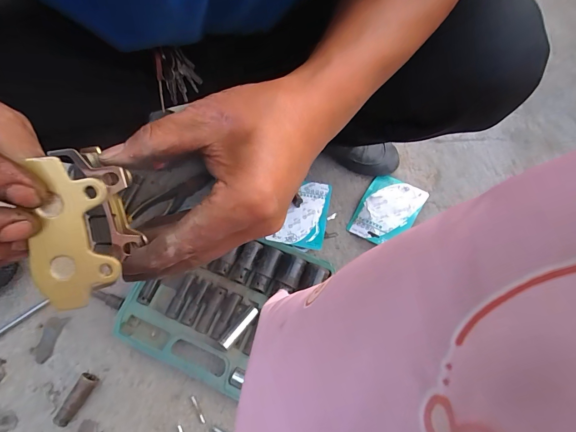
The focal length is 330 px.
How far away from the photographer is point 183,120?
0.18 m

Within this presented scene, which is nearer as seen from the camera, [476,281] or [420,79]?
[476,281]

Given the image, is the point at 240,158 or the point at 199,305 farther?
the point at 199,305

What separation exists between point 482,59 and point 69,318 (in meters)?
0.71

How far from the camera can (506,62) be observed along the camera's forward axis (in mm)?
308

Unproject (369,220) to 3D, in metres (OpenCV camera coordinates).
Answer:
(0.151, 0.008, 0.618)

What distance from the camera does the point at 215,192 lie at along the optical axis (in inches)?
6.64

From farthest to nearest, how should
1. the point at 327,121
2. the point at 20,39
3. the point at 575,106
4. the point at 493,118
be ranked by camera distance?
the point at 575,106 > the point at 20,39 > the point at 493,118 > the point at 327,121

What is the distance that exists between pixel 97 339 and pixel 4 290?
208 mm

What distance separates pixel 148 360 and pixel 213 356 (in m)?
0.11

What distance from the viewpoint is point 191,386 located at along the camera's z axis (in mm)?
546

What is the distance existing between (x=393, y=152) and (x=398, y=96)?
28.2 centimetres

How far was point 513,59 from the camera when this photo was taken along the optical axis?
0.31 m

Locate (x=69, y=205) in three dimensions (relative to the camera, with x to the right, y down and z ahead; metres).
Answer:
(-0.107, -0.005, 0.163)

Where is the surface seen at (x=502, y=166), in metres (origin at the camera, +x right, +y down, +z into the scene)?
(0.424, -0.098, 0.657)

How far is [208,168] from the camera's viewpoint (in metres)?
0.19

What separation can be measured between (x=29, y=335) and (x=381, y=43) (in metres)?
0.71

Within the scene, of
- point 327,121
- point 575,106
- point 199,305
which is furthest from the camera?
point 575,106

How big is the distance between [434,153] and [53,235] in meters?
0.67

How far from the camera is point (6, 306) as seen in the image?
60.0 centimetres

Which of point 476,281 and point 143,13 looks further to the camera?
point 143,13

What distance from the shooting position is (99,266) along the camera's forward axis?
0.555 ft

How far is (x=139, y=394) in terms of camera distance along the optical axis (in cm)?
54.0
